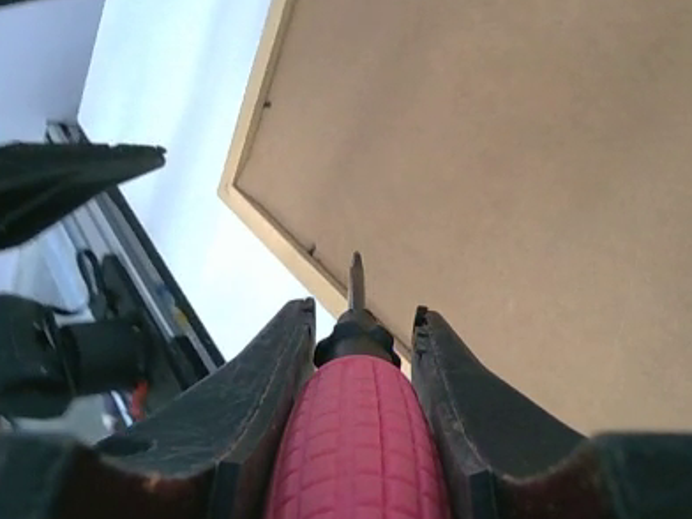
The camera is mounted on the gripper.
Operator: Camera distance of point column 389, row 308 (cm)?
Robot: 36.8 cm
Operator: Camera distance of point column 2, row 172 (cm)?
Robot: 25.0 cm
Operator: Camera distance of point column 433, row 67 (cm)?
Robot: 33.7 cm
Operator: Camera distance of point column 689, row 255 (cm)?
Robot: 24.7 cm
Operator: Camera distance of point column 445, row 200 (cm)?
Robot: 33.4 cm
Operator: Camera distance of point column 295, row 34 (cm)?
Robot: 42.1 cm
